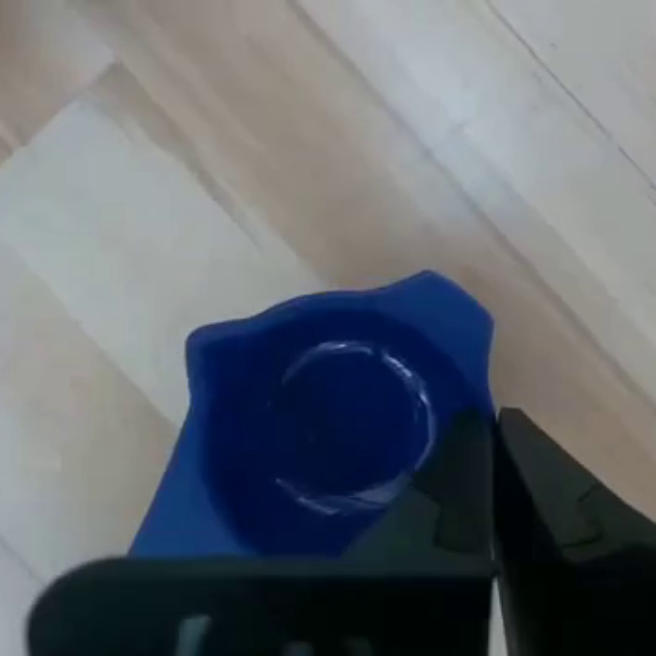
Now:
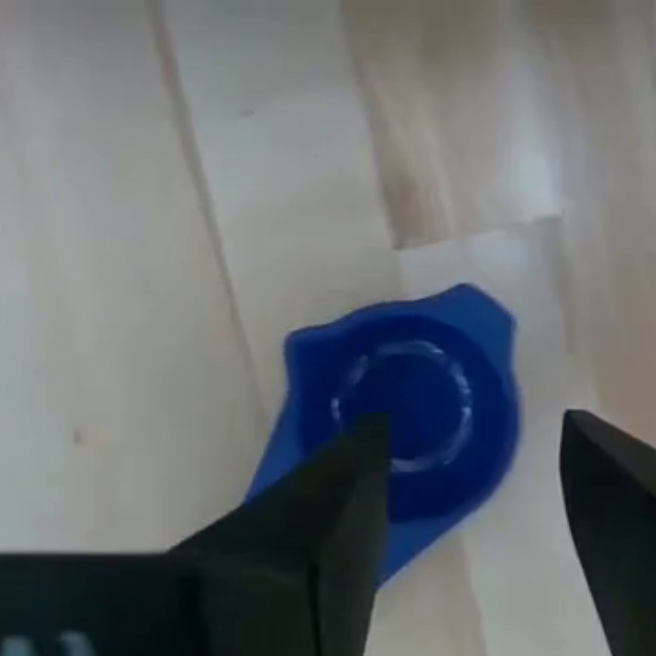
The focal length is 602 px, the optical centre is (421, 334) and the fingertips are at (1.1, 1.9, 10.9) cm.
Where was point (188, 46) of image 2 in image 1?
out of view
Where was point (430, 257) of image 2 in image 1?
[2, 181]
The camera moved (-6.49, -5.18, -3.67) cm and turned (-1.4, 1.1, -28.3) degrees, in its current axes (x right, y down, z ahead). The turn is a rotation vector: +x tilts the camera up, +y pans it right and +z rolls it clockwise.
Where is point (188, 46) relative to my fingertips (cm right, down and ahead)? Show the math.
In image 1: out of view, so can't triangulate
Depth ≈ 15.2 cm
Right of the camera ≈ -6.0 cm
Down from the camera ≈ -7.4 cm
Offset = (right, down, depth) - fingertips = (-6.0, -7.4, 15.2) - (1.1, 1.9, 10.9) = (-7.1, -9.3, 4.3) cm
If I closed now, would that point be between the fingertips? no
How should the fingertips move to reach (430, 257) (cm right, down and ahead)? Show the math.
In image 1: (2, 181)
Lens distortion: small
Corrected for the turn = (2, 181) rotated by (1.4, -1.1, 28.3) degrees = (110, -24)
Parallax in x = 110 - 430 = -320 px
Pixels from centre = 110 - 421 = -311 px
Depth = (focal length · move right - pixels from centre · move ahead) / parallax = (602 · (-6.49) - (-311) · (-3.67)) / (-320) = (-3906.98 - 1141.37) / (-320) = -5048.35 / (-320) = 15.8 cm
Right of the camera = (x - centre x) · depth / focal length = (430 - 421) · 15.8 / 602 = 0.2 cm
Down from the camera = (y - centre y) · depth / focal length = (257 - 334) · 15.8 / 602 = -2.0 cm
Offset = (right, down, depth) - fingertips = (0.2, -2.0, 15.8) - (1.1, 1.9, 10.9) = (-0.9, -3.9, 4.9) cm
If I closed now, would that point be between the fingertips? no
